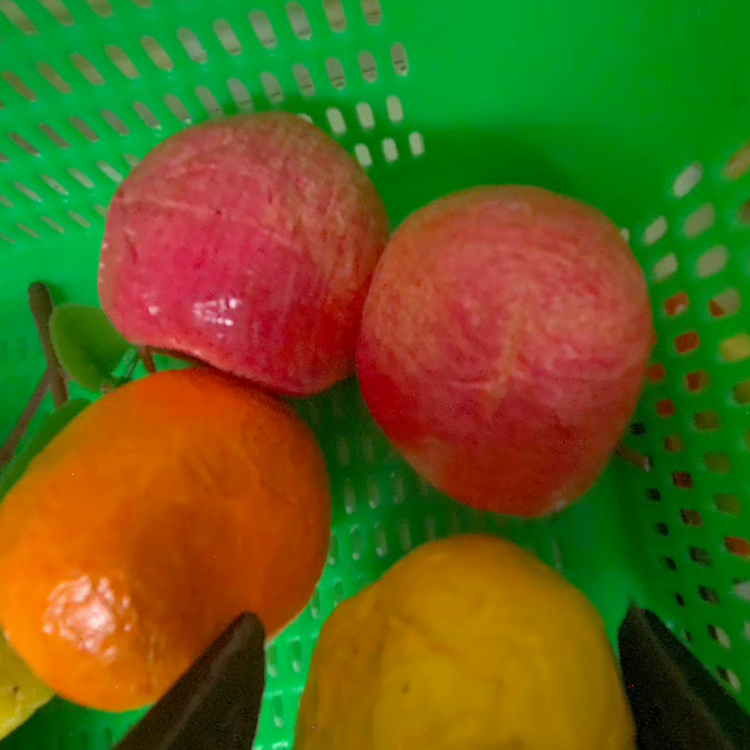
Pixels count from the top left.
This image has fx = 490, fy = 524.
**Question:** How far does the yellow fruit sit from the gripper fingertips? Measure in inches.
**Answer:** 1.1 in.

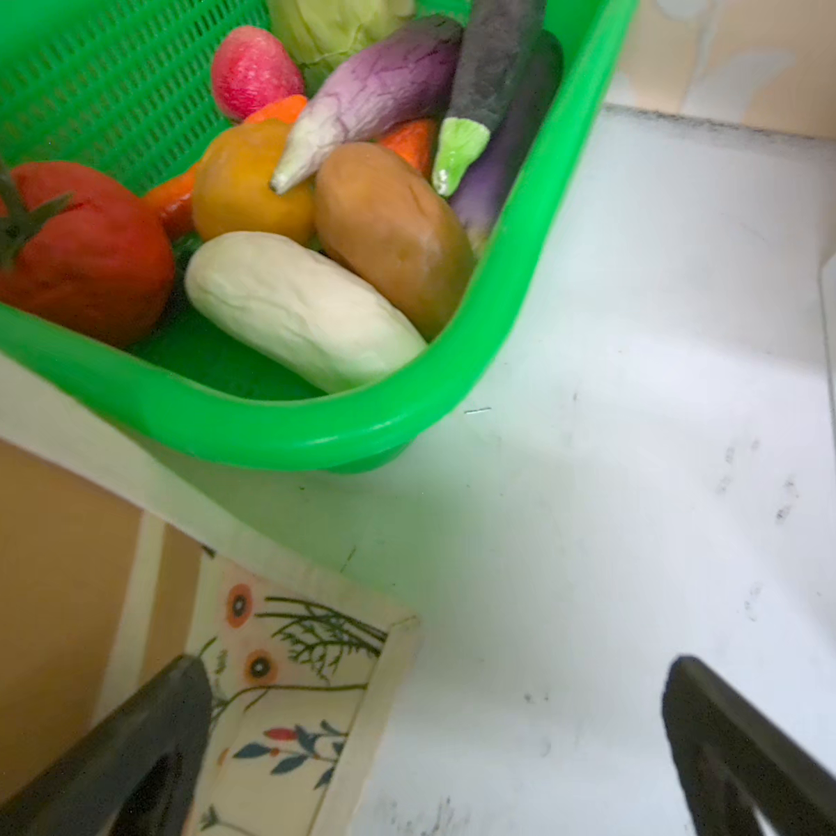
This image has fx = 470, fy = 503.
**Question:** How far does the vegetable basket at (277,433) sit from the gripper fingertips? Measure in inches.
**Answer:** 2.5 in.

